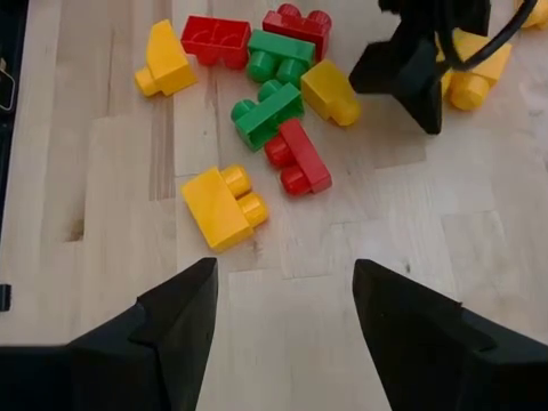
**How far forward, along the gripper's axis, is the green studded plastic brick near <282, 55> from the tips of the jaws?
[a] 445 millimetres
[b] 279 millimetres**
b

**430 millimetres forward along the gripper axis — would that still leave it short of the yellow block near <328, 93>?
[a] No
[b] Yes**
a

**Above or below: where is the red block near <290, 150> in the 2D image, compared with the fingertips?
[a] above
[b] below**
a

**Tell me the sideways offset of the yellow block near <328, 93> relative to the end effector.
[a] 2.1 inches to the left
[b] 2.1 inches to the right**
b

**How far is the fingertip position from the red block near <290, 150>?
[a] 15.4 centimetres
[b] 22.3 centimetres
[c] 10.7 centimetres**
b

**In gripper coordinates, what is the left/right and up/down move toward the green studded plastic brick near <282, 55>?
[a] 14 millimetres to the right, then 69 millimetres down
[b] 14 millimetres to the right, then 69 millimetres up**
b

